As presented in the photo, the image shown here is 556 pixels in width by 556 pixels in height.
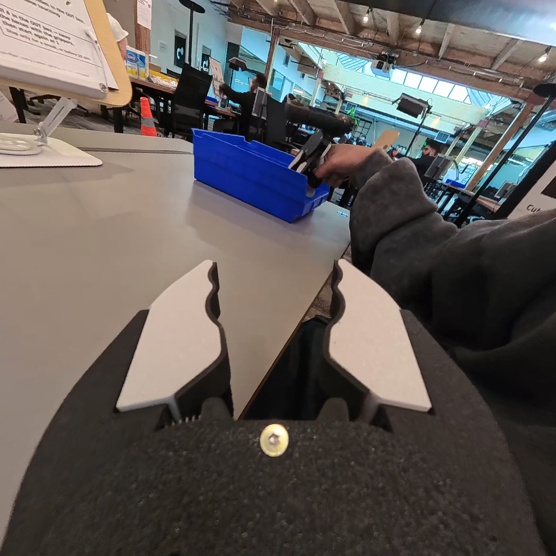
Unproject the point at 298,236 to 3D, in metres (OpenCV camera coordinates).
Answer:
(0.041, -0.083, 0.463)

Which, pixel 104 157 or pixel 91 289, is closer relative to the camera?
pixel 91 289

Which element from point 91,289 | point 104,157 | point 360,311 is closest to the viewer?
point 360,311

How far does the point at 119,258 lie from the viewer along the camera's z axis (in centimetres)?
26.0

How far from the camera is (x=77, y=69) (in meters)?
0.363

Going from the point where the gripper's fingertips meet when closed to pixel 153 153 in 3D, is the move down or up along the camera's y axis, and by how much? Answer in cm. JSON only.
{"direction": "up", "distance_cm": 32.6}

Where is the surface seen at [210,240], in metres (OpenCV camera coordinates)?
(-0.101, -0.056, 0.348)

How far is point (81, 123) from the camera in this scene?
326.9 centimetres

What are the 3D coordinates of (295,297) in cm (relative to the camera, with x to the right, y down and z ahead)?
(2.2, 2.5, 29.7)

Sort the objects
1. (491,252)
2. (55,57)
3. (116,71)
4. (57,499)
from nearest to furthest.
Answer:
(57,499), (491,252), (55,57), (116,71)

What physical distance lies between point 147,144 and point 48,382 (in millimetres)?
750

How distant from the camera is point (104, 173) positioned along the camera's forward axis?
43.6cm

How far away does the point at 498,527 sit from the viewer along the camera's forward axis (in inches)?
1.62

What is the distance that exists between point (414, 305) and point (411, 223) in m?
0.129

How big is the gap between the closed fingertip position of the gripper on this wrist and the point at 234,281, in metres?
0.153

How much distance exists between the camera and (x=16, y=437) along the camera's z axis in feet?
0.407

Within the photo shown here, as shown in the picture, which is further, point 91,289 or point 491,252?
point 491,252

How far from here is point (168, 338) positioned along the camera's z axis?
0.077 metres

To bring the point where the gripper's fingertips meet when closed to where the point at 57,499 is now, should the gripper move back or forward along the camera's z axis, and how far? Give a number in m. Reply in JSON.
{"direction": "back", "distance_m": 0.099}

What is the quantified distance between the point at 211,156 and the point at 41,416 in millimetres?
505

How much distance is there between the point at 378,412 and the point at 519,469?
209 mm

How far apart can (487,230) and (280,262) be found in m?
0.273

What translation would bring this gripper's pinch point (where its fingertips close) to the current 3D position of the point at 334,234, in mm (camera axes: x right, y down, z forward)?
(131, -90, 387)

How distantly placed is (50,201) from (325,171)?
0.442 meters

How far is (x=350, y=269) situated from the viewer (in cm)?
11.4

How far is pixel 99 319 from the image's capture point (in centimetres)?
19.3

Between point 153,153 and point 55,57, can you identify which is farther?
point 153,153
